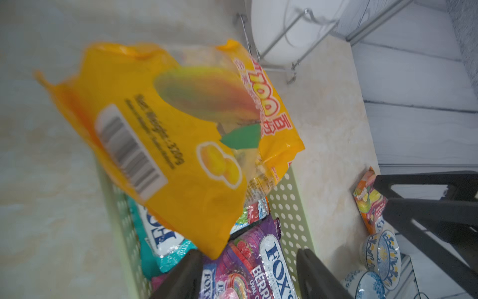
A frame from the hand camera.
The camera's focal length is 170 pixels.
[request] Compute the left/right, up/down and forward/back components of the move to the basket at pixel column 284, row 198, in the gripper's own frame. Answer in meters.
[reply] 0.057 meters right, 0.068 meters down and 0.127 meters forward
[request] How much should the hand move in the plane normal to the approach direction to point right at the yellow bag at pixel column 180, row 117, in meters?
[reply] 0.038 meters left and 0.063 meters up
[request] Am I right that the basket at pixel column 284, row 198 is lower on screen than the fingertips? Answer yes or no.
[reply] no
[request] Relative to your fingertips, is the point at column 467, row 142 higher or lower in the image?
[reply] higher
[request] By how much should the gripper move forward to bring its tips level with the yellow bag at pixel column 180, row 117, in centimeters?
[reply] 3.6 centimeters
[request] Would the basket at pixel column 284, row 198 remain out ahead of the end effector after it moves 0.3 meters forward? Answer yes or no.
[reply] no
